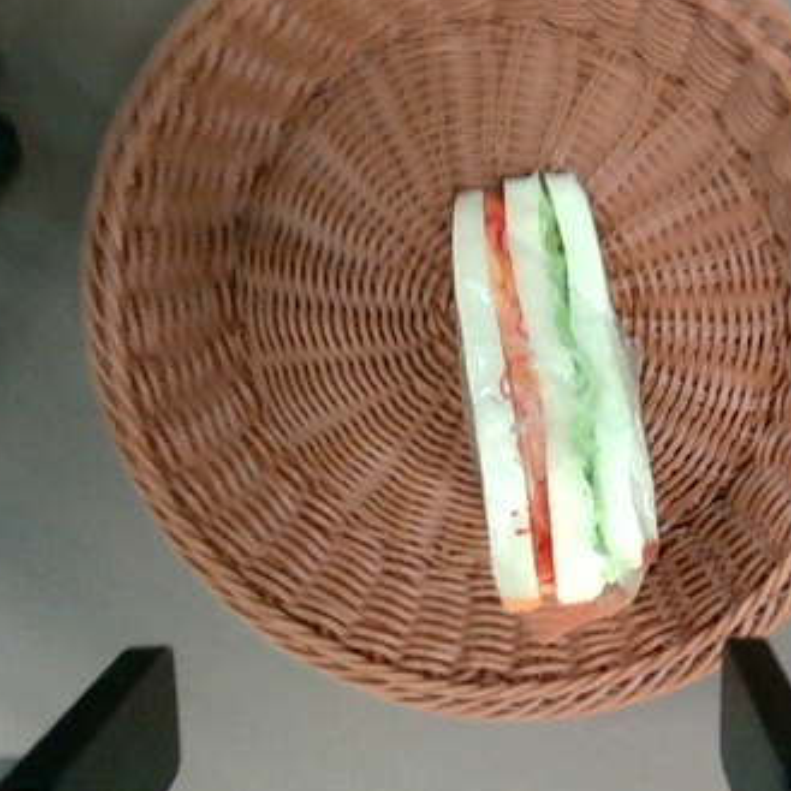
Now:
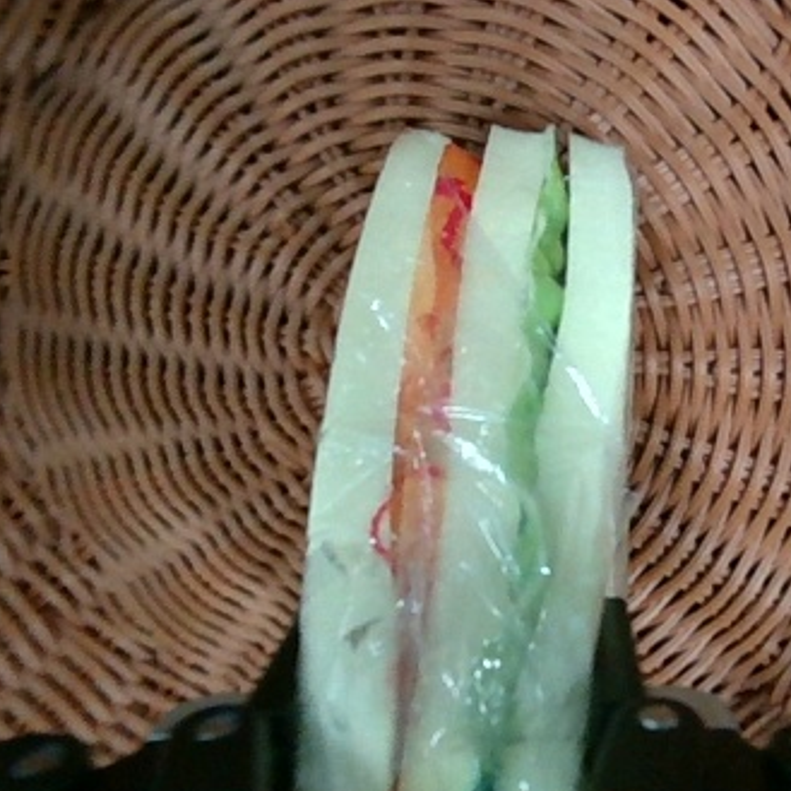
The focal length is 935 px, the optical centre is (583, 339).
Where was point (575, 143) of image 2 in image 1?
[548, 178]
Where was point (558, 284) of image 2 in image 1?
[561, 252]
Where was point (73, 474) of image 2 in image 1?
[312, 439]
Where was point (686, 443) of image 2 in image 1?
[657, 323]
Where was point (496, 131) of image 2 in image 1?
[507, 181]
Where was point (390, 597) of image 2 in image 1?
[515, 415]
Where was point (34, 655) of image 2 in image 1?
[319, 546]
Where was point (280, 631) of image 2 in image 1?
[454, 501]
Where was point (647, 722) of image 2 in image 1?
on the gripper
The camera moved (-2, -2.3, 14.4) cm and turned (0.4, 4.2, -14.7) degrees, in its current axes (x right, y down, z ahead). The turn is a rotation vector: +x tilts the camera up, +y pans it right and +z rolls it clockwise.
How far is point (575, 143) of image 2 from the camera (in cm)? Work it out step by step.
Same point in image 1: (548, 178)
Lens distortion: small
With the camera's turn undone = (548, 178) rotated by (-0.4, -4.2, 14.7) degrees = (521, 172)
Shift in x = 521 - 575 = -54 px
Pixels from centre = 521 - 583 = -62 px
Depth = (focal length * move right - pixels from centre * move ahead) / shift = (935 * (-2) - (-62) * 14.4) / (-54) = (-1870 - (-892.8)) / (-54) = -977.2 / (-54) = 18.1 cm
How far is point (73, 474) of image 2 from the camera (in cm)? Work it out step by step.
Same point in image 1: (312, 439)
Lens distortion: small
With the camera's turn undone = (312, 439) rotated by (-0.4, -4.2, 14.7) degrees = (219, 365)
Shift in x = 219 - 73 = 146 px
Pixels from centre = 219 - 583 = -364 px
Depth = (focal length * move right - pixels from centre * move ahead) / shift = (935 * (-2) - (-364) * 14.4) / 146 = (-1870 - (-5241.6)) / 146 = 3371.6 / 146 = 23.1 cm
